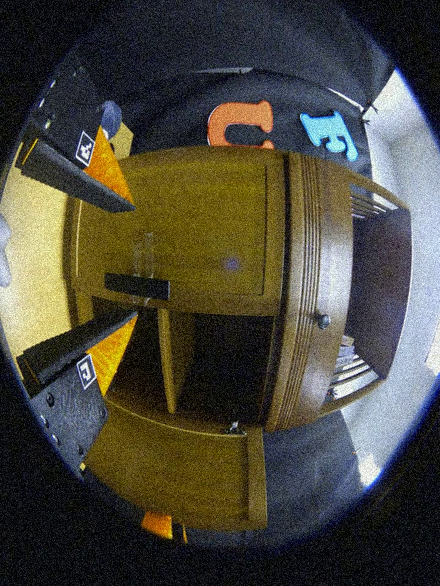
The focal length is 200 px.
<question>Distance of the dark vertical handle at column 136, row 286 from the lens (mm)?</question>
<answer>About 268 mm</answer>
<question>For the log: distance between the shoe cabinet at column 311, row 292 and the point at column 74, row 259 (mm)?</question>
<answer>About 544 mm</answer>
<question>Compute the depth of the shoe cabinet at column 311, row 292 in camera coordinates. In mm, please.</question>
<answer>About 271 mm</answer>
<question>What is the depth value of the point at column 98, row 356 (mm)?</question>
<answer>About 88 mm</answer>
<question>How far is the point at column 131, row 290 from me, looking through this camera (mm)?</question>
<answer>About 270 mm</answer>
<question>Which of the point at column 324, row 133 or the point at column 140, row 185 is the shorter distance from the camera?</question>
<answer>The point at column 140, row 185</answer>
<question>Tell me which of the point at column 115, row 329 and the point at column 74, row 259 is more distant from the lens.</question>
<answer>The point at column 74, row 259</answer>
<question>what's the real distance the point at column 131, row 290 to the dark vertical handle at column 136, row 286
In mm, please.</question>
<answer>About 13 mm</answer>
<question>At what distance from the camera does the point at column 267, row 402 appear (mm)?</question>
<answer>About 326 mm</answer>
